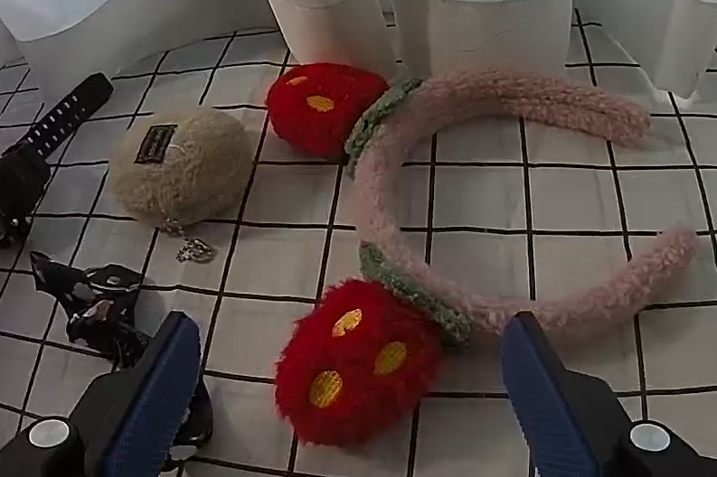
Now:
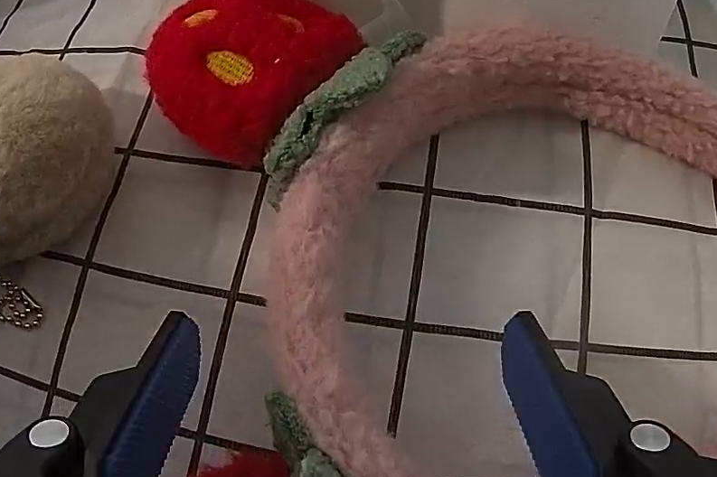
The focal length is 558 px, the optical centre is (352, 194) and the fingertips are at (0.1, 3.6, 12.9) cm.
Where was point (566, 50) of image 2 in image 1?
[499, 77]
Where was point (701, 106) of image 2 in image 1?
[583, 95]
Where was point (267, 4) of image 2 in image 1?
[335, 70]
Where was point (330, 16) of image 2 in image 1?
[369, 74]
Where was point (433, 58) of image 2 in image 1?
[427, 89]
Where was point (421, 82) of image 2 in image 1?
[421, 102]
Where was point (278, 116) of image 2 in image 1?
[349, 125]
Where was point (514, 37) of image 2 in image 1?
[469, 73]
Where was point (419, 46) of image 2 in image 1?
[419, 84]
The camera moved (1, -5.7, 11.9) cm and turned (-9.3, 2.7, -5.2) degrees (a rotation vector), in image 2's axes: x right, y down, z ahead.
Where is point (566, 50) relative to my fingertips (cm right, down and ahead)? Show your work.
In image 1: (499, 77)
Lens distortion: large, but it has little effect on this depth
Corrected for the turn = (499, 77) rotated by (9.3, -2.7, 5.2) degrees = (492, -6)
Disparity in x = 492 − 566 = -74 px
Pixels from centre = 492 − 352 = 140 px
Depth = (focal length × move right − pixels from centre × move ahead) / disparity = (558 × 1 − 140 × 11.9) / (-74) = (558 − 1666) / (-74) = -1108 / (-74) = 15.0 cm
Right of the camera ≈ 6.2 cm
Down from the camera ≈ -4.2 cm
Offset = (right, down, depth) − fingertips = (6.2, -4.2, 15.0) − (0.1, 3.6, 12.9) = (6.1, -7.8, 2.1) cm
Would closing now pinch that exact spot? no
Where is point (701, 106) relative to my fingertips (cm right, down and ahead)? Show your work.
In image 1: (583, 95)
Lens distortion: too large to triangulate
Depth by eye ≈ 13.9 cm
Right of the camera ≈ 10.2 cm
Down from the camera ≈ -2.6 cm
Offset = (right, down, depth) − fingertips = (10.2, -2.6, 13.9) − (0.1, 3.6, 12.9) = (10.1, -6.2, 1.0) cm
Would closing now pinch that exact spot? no
